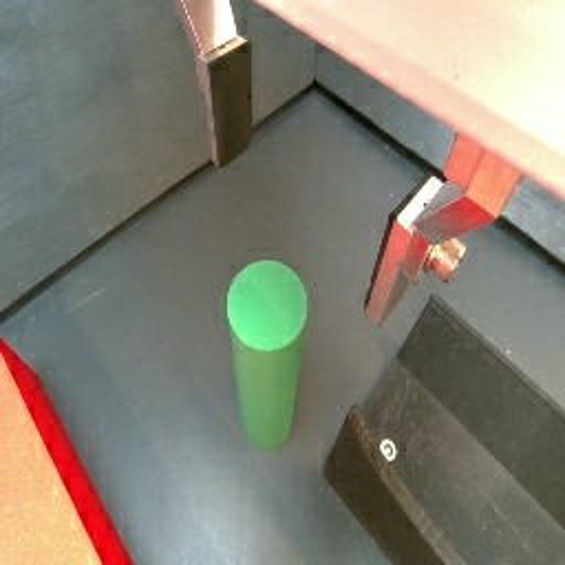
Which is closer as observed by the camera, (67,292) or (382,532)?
(382,532)

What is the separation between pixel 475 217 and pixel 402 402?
0.147 metres

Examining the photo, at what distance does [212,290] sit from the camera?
26.1 centimetres

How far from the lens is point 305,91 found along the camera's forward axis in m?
0.382

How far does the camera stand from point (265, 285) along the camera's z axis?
0.142m

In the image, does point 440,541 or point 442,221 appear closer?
point 442,221

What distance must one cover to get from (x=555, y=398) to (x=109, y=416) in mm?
294

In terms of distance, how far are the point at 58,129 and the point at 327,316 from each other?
222 mm

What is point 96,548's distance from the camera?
0.474 feet

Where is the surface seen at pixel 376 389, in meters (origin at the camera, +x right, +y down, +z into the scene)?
(0.065, 0.051, 0.224)

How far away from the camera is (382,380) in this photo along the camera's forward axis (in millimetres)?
226

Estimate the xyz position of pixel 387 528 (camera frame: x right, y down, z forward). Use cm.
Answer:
(5.5, 9.0, 16.8)

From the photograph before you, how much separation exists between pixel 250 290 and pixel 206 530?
0.381 ft

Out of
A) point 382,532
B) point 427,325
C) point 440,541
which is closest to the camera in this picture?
point 440,541

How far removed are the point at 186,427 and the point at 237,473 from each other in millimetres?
39

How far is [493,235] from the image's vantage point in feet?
0.968

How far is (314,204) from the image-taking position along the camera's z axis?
0.999 ft

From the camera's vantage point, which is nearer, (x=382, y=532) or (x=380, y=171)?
(x=382, y=532)

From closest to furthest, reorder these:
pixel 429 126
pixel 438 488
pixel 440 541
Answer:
pixel 440 541
pixel 438 488
pixel 429 126

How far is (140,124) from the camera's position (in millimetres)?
281

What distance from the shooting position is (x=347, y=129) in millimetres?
353

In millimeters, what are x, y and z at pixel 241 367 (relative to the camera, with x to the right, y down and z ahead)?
(-15, 26, 147)

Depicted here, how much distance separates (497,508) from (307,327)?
137 millimetres
